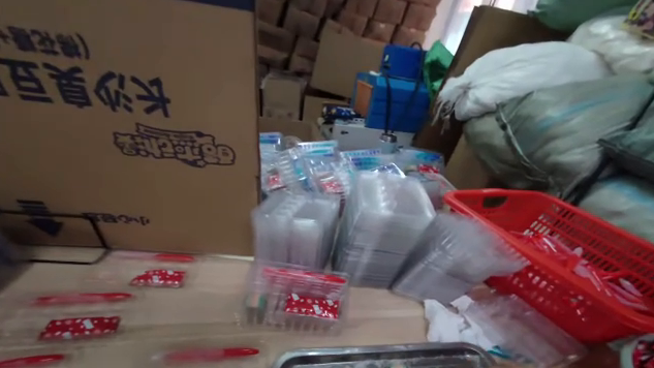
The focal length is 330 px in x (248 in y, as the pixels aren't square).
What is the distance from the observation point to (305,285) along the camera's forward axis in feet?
1.473

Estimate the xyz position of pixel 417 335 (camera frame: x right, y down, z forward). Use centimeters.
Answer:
(14.8, 32.5, 46.8)

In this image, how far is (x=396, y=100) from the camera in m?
1.654

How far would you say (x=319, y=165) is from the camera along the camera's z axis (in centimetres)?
88.9

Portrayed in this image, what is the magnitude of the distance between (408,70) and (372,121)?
0.311 metres

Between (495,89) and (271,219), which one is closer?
(271,219)

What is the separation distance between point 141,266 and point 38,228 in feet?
0.560

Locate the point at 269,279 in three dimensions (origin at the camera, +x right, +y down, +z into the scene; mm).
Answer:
(-85, 185, 459)

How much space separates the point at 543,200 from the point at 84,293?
0.922 metres

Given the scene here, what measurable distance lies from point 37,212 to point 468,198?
0.748 metres

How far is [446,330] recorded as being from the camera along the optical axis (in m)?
0.427

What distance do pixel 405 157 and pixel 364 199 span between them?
0.532 meters

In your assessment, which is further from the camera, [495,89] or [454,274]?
[495,89]

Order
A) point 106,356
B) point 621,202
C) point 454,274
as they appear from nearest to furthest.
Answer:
point 106,356, point 454,274, point 621,202

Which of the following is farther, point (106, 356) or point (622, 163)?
point (622, 163)

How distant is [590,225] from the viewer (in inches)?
26.80

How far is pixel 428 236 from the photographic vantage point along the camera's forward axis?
499 millimetres

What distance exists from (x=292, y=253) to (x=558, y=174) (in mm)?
727

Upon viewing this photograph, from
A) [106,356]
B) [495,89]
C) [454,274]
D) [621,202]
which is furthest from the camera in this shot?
[495,89]

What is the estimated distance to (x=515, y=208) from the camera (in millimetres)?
768

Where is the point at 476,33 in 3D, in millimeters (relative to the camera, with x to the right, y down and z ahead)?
(516, -657, 1289)

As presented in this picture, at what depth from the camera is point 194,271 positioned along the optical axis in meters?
0.530

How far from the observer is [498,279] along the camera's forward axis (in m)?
0.548
